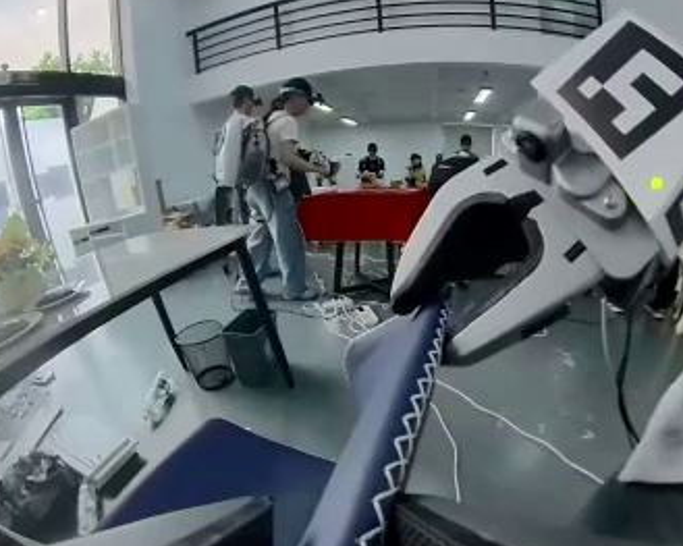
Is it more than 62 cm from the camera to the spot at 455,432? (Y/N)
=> Y.
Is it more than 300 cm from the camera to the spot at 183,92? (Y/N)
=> Y.
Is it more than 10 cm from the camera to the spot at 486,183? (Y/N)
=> Y.
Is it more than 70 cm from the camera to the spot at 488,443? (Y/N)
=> Y.
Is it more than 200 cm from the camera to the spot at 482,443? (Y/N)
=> N.
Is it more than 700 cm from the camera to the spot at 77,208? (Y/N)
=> N.
